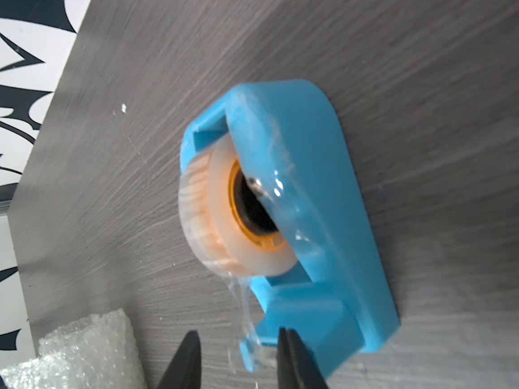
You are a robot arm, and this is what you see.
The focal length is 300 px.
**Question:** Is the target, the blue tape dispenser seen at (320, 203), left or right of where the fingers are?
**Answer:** Right

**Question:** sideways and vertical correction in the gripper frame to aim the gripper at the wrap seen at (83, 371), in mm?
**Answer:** Left 127 mm / down 142 mm

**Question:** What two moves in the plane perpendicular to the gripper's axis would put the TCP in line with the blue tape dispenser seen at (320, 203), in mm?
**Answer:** Right 23 mm / up 34 mm

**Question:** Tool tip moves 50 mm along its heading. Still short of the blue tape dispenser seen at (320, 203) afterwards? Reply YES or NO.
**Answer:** NO

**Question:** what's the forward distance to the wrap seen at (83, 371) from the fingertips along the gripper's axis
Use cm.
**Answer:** ~7.8 cm

